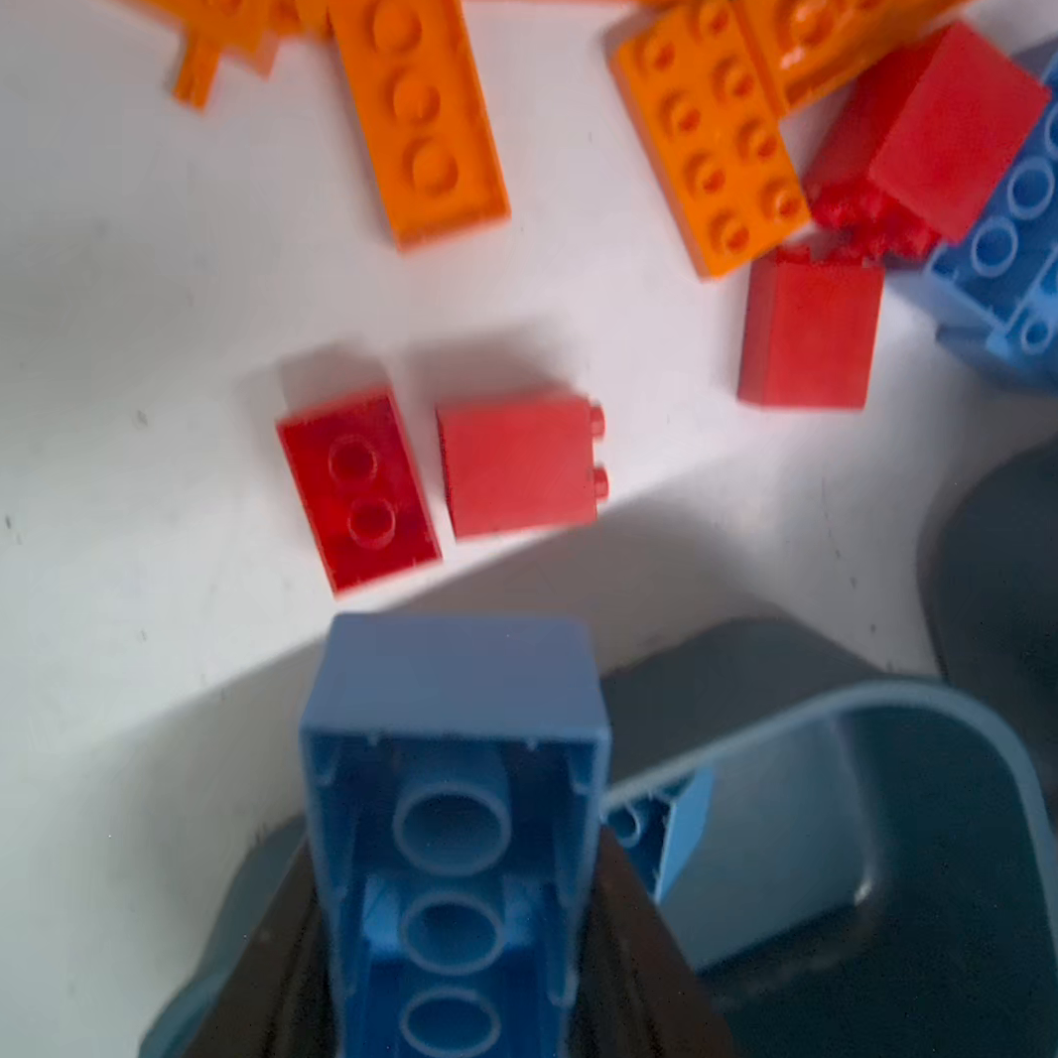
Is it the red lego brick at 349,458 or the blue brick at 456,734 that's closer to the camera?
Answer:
I'd say the blue brick.
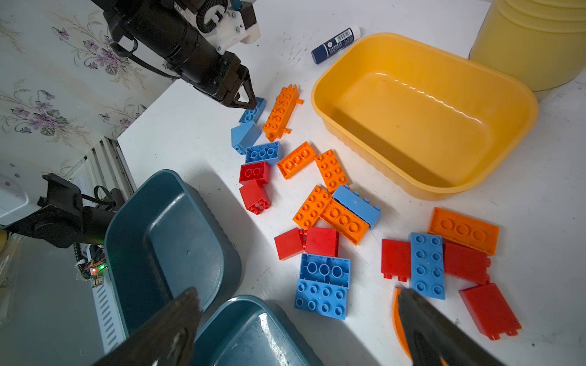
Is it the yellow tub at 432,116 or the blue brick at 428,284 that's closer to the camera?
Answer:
I'd say the blue brick.
